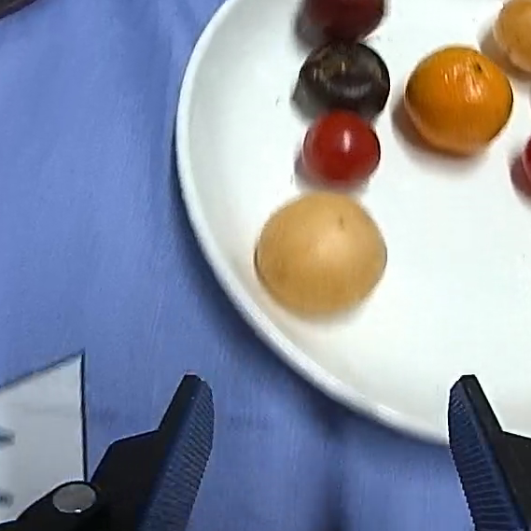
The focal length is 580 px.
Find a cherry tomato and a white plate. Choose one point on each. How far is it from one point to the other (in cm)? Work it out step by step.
Cherry tomato: at (342, 149), depth ~ 21.7 cm
White plate: at (471, 297), depth ~ 23.2 cm
Offset across the image ~ 7.9 cm
Depth offset = 23.2 - 21.7 = 1.5 cm
Distance = sqrt(offset across the image**2 + depth offset**2) = sqrt(7.9**2 + 1.5**2) = 8.0 cm
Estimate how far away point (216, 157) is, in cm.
21.7
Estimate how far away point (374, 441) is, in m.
0.208
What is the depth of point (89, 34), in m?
0.258
